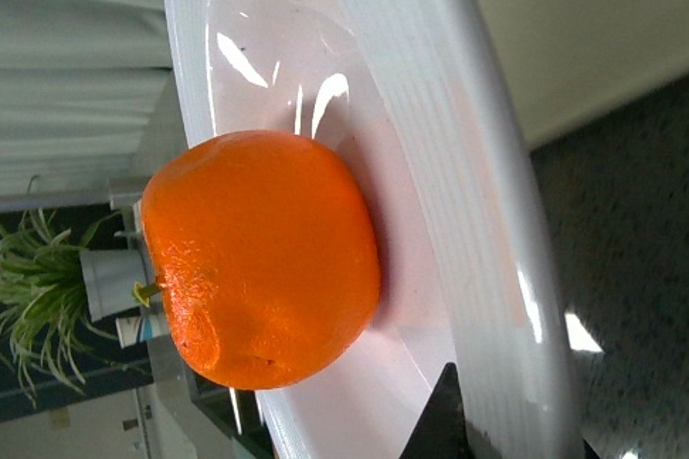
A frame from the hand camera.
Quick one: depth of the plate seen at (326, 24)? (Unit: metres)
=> Maybe 0.144 m.
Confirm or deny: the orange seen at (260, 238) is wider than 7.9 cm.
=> No
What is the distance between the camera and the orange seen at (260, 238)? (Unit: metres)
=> I'd say 0.133 m.
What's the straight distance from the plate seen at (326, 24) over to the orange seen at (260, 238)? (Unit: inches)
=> The distance is about 2.3 in.
